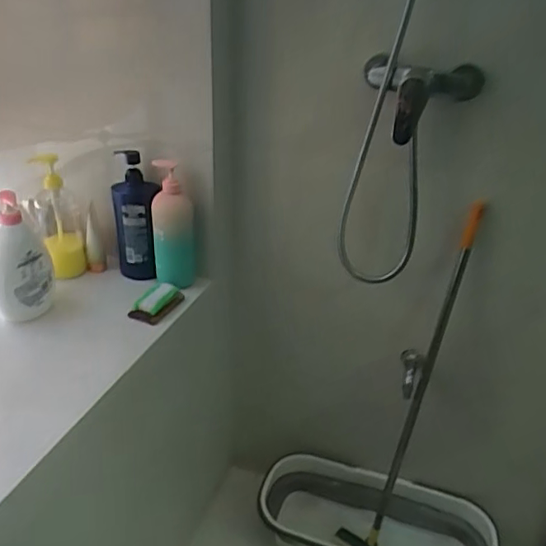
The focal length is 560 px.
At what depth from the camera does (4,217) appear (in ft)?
3.266

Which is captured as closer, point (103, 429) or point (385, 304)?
point (103, 429)

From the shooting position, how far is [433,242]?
115.3 cm

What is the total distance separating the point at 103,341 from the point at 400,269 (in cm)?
59.5

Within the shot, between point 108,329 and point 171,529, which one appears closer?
point 108,329

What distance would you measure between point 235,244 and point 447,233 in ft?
1.436

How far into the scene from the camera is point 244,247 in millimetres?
1216

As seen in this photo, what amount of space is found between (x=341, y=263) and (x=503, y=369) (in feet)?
1.614

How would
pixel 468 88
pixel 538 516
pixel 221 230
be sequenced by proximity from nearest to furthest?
pixel 468 88, pixel 221 230, pixel 538 516

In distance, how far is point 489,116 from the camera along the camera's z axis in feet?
3.430

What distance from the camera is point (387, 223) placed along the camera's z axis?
111.2 centimetres

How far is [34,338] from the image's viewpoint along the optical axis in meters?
1.016

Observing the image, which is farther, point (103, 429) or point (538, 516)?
point (538, 516)

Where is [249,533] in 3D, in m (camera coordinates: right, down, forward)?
(-0.058, 0.645, 1.400)

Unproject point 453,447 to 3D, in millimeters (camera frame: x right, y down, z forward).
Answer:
(453, 439, 1421)

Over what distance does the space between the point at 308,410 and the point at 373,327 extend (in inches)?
12.01

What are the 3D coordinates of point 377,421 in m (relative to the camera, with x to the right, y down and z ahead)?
(0.253, 0.359, 1.369)

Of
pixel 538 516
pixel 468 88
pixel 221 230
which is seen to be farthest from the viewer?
pixel 538 516

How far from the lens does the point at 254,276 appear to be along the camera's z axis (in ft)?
4.084

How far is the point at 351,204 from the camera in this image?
1141 mm

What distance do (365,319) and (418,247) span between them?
203 millimetres

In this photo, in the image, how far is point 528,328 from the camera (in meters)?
1.300

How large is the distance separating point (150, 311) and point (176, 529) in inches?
25.19
